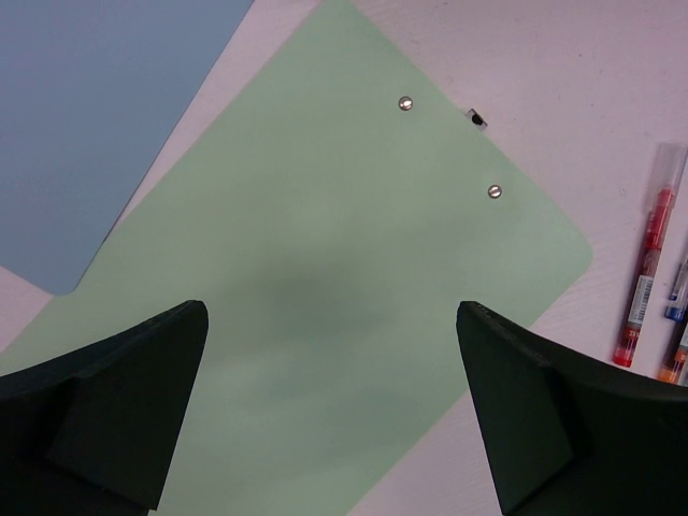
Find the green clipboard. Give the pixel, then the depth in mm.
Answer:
(323, 214), 248 mm

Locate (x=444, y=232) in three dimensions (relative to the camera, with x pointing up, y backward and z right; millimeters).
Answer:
(19, -254, 59)

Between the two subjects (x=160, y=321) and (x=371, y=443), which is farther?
(x=371, y=443)

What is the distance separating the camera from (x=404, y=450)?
261 mm

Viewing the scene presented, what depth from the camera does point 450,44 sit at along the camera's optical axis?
247 mm

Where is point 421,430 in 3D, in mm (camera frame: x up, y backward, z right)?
(-104, -261, 47)

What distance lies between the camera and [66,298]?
24.1 centimetres

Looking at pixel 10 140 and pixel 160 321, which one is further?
pixel 10 140

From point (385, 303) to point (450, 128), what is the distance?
0.367ft

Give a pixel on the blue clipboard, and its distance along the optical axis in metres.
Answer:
[97,118], 0.236 metres

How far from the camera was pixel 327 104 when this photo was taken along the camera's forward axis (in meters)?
0.244

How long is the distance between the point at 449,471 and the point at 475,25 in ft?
0.898

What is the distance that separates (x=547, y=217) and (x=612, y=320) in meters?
0.079

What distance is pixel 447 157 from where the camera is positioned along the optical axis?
251 mm

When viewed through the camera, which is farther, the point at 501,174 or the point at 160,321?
the point at 501,174

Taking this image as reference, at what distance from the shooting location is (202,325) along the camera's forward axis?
148mm

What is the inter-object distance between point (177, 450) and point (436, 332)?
0.566 feet

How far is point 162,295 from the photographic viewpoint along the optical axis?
245 mm

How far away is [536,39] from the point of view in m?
0.250
